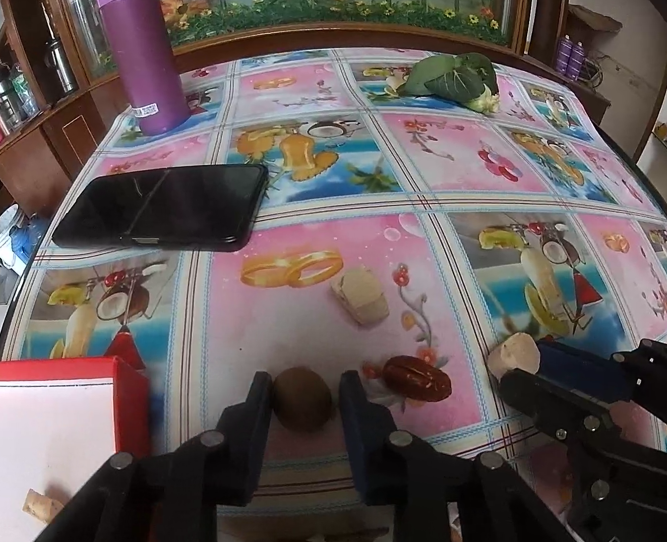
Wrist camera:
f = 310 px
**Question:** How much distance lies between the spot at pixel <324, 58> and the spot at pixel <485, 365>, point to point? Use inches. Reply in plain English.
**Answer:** The actual distance between the spot at pixel <324, 58> and the spot at pixel <485, 365> is close to 16.3 in.

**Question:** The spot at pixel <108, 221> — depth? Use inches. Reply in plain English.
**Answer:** The camera's distance to the spot at pixel <108, 221> comes out to 6.6 in.

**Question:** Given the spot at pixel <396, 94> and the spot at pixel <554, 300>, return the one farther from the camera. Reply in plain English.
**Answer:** Seen from the camera, of the spot at pixel <396, 94> and the spot at pixel <554, 300> the further one is the spot at pixel <396, 94>.

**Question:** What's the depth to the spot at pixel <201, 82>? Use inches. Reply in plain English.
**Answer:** The spot at pixel <201, 82> has a depth from the camera of 13.4 in.

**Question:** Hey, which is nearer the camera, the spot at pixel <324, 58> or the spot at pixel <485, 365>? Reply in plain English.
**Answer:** Between the spot at pixel <324, 58> and the spot at pixel <485, 365>, the one closer to the camera is the spot at pixel <485, 365>.

